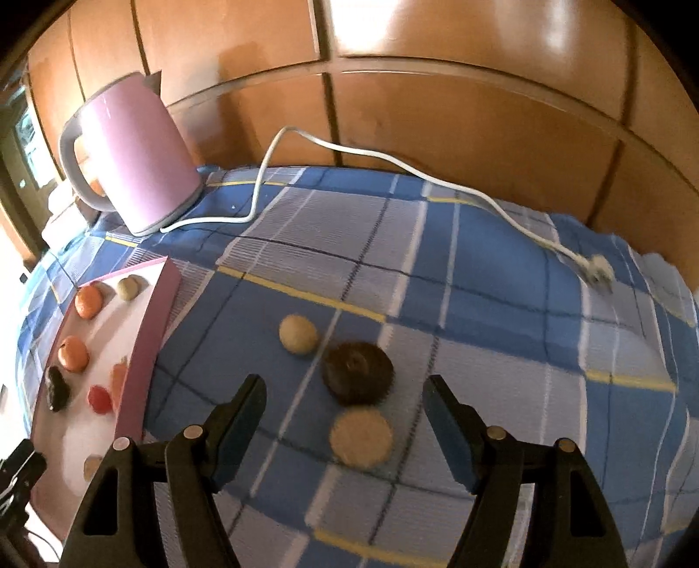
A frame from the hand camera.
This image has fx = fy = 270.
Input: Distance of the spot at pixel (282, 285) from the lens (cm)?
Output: 22.6 centimeters.
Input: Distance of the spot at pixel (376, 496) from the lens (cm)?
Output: 12.7 centimeters.
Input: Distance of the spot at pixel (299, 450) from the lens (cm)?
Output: 14.8 centimeters.
